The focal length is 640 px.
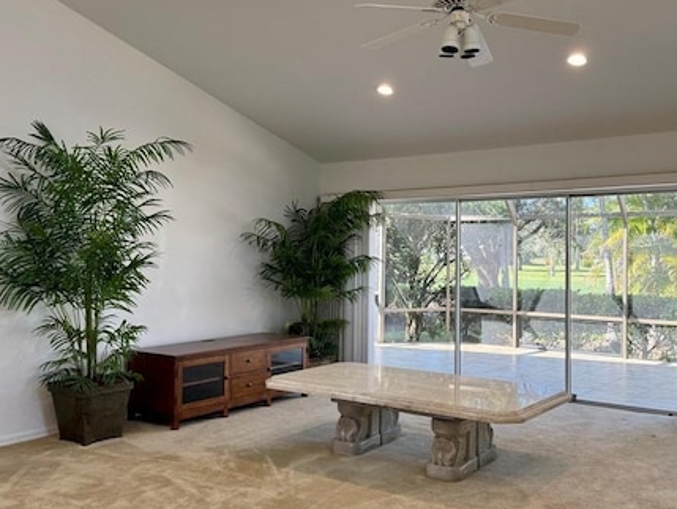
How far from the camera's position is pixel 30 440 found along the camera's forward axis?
489cm

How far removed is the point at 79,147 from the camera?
193 inches

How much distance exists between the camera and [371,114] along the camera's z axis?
19.8 ft

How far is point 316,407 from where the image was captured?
5.89 meters

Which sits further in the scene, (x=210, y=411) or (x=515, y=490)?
(x=210, y=411)

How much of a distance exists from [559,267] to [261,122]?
3.33m

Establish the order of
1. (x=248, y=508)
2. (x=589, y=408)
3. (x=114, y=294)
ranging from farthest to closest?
(x=589, y=408) > (x=114, y=294) > (x=248, y=508)

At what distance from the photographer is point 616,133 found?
213 inches

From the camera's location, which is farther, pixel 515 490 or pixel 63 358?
pixel 63 358

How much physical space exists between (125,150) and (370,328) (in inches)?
126

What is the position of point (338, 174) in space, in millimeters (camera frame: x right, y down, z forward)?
(12, -912, 7427)

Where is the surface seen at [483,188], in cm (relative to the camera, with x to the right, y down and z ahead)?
(143, -64, 624)

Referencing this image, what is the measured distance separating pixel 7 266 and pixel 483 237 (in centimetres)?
426

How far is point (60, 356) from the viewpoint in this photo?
5.10 meters

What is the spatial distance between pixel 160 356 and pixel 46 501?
5.61ft

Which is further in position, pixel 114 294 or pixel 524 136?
pixel 524 136

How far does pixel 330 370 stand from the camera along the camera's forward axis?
482 centimetres

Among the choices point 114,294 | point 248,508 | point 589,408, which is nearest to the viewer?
point 248,508

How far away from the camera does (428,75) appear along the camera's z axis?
511cm

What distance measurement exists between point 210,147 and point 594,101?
3496mm

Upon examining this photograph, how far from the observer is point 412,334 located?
23.6 ft

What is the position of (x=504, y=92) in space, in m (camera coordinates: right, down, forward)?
(1.34, -1.31, 5.13)

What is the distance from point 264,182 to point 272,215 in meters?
0.36
